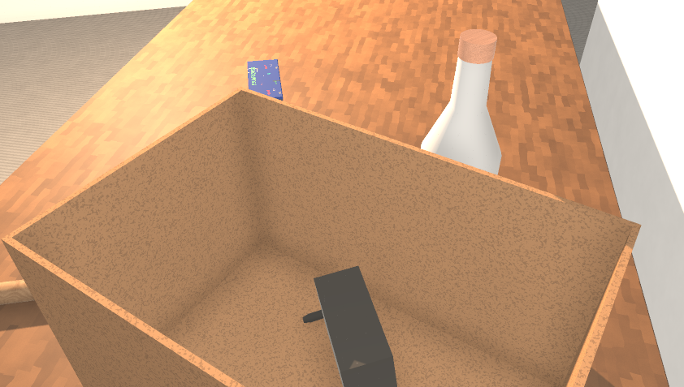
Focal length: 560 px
Given 10 inches, is the plug @ (313,316) nearer the camera than that? No
How far do you reckon the plug @ (313,316) is from the block @ (355,331)? 4.7 inches
Looking at this photo, what's the depth of the block @ (355,331)? 19.4 inches
Quick one: depth of the spot at (426,348)? 22.9 inches
Can you tell how far the spot at (558,2) is from the camera? 51.4 inches
Which is nearer to the camera, would you say: the spot at (236,384) or the spot at (249,94)? The spot at (236,384)
